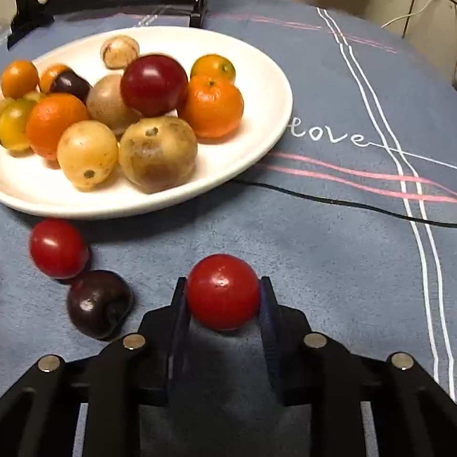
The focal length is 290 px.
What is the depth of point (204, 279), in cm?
10.7
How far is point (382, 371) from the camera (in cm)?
6.4
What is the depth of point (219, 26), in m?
0.366
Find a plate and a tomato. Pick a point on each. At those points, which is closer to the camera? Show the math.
Plate: at (252, 126), depth ≈ 20.0 cm
Tomato: at (223, 291), depth ≈ 10.5 cm
Compare the depths: 10.5 < 20.0
Closer: tomato
